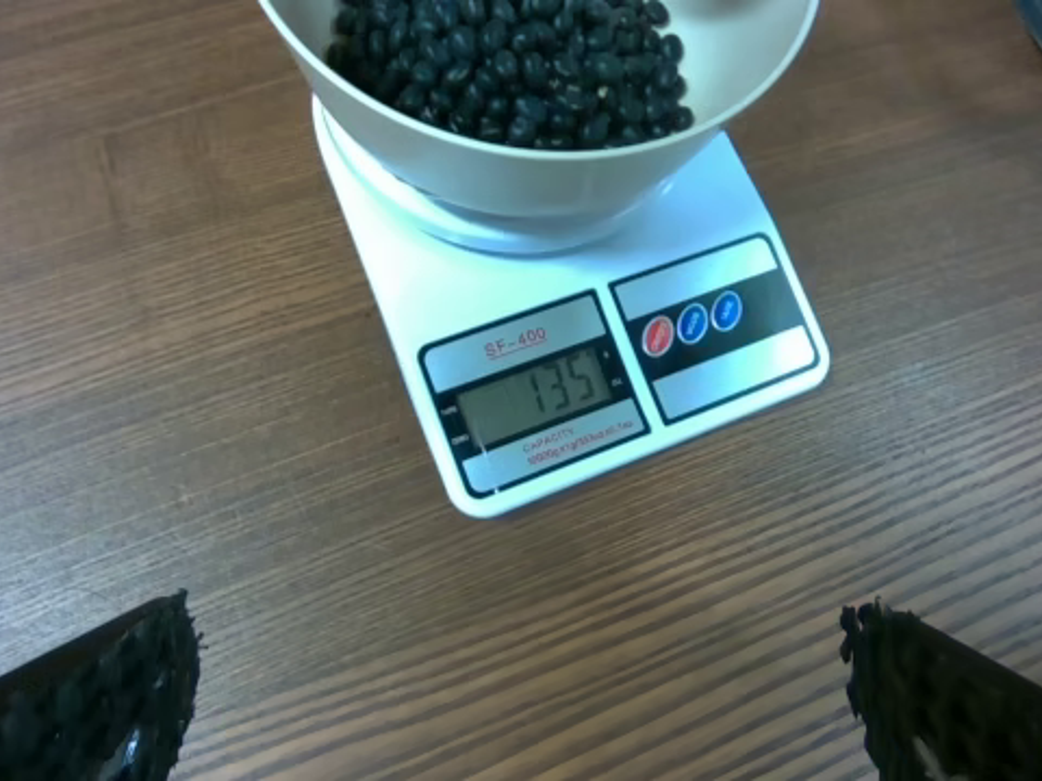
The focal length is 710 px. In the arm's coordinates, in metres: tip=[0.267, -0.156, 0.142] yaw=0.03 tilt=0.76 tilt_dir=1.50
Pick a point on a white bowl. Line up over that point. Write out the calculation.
White bowl: pixel (743, 35)
Spot straight below the gripper: (493, 620)
Gap right in the image ≈ 0.076 m
Gap up in the image ≈ 0.188 m
Image right, in the arm's axes = (cos(yaw), sin(yaw)) = (cos(0.03), sin(0.03)) = (1.000, 0.030)
Image up, in the arm's axes = (-sin(yaw), cos(yaw)) = (-0.030, 1.000)
Move = gap right × image right + gap up × image up = 0.076 × (1.000, 0.030) + 0.188 × (-0.030, 1.000) = (0.070, 0.190) m
New position = tip + move = (0.267, -0.156) + (0.070, 0.190) = (0.337, 0.034) m
Length of the move = √(0.070² + 0.190²) = 0.202 m
Lined up already (within 0.02 m)? 0.202 ≥ 0.02, so no
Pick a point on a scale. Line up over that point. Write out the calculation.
Scale: pixel (598, 335)
Spot straight below the gripper: (493, 620)
Gap right in the image ≈ 0.034 m
Gap up in the image ≈ 0.098 m
Image right, in the arm's axes = (cos(yaw), sin(yaw)) = (cos(0.03), sin(0.03)) = (1.000, 0.030)
Image up, in the arm's axes = (-sin(yaw), cos(yaw)) = (-0.030, 1.000)
Move = gap right × image right + gap up × image up = 0.034 × (1.000, 0.030) + 0.098 × (-0.030, 1.000) = (0.031, 0.099) m
New position = tip + move = (0.267, -0.156) + (0.031, 0.099) = (0.298, -0.057) m
Length of the move = √(0.031² + 0.099²) = 0.104 m
Lined up already (within 0.02 m)? 0.104 ≥ 0.02, so no
